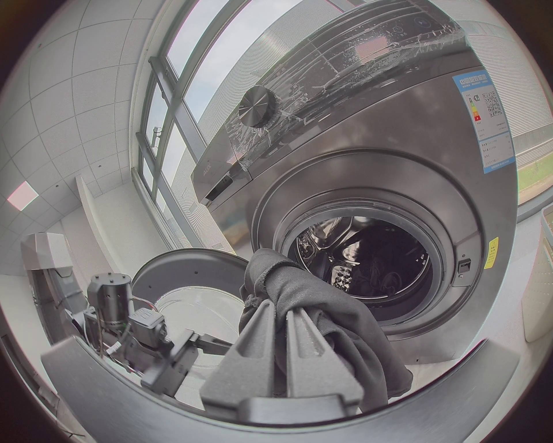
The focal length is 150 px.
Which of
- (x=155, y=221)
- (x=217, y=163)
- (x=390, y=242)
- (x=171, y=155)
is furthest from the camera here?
(x=155, y=221)

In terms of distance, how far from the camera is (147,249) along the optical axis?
266.5cm

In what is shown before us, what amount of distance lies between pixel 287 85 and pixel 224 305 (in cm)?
42.0

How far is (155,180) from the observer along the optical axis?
2.122 m

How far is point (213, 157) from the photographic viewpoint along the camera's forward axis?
280mm

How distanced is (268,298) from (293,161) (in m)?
0.178

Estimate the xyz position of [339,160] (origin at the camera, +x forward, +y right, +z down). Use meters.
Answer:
(0.171, 0.078, -0.076)

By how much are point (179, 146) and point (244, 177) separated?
1837 mm

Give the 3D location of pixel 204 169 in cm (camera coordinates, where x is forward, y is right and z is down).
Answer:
(31.4, -16.5, -11.8)

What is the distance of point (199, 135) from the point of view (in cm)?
119.9

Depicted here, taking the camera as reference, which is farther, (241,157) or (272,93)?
(241,157)

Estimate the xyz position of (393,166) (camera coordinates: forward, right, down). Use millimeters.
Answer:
(139, 135, -63)

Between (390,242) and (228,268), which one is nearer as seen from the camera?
(228,268)

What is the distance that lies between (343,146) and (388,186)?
73 millimetres

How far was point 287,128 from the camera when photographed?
0.570 ft

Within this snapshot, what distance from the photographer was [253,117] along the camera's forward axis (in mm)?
178

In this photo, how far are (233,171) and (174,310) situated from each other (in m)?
0.341

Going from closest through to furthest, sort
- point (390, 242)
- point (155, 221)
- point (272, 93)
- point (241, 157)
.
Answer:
point (272, 93) → point (241, 157) → point (390, 242) → point (155, 221)

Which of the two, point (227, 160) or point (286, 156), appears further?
point (227, 160)

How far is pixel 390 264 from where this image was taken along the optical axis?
34.7cm

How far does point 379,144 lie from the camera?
0.441 ft

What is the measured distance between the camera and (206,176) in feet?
1.044

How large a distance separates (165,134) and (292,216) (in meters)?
2.256
